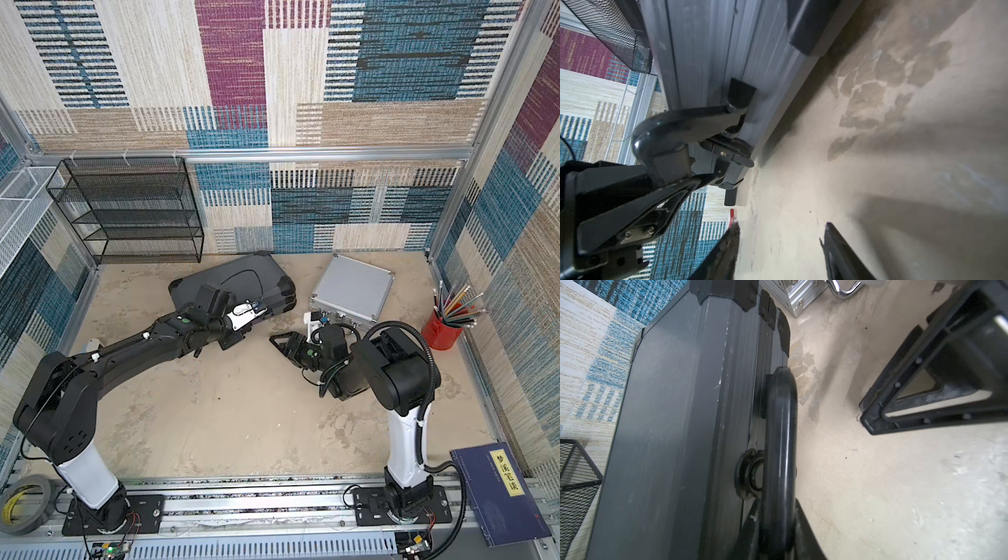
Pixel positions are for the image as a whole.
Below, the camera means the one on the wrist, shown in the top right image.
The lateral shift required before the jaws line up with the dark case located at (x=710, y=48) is 45mm to the left.
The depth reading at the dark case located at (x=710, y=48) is 97mm.
